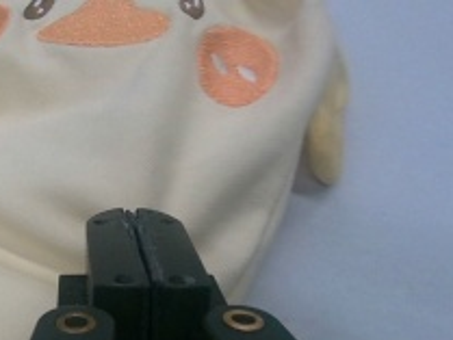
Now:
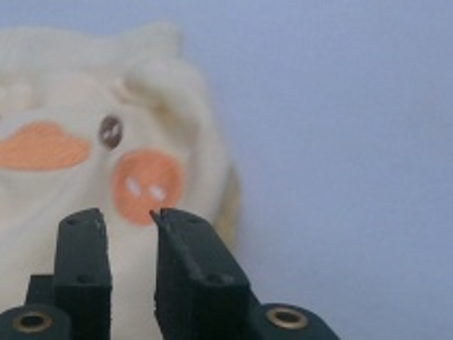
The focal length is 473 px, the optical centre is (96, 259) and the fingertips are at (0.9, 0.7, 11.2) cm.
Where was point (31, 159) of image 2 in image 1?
[99, 33]
